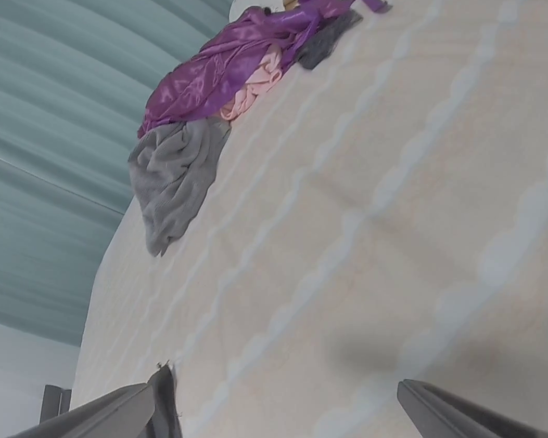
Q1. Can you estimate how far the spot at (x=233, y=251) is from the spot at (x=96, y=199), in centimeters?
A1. 166.8

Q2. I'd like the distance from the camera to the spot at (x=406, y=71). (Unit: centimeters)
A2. 18.1

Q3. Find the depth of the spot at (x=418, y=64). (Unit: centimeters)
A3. 17.4

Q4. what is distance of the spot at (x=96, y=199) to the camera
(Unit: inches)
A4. 59.6

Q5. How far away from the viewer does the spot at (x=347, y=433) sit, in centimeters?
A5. 10.0

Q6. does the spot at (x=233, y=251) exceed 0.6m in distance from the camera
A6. No

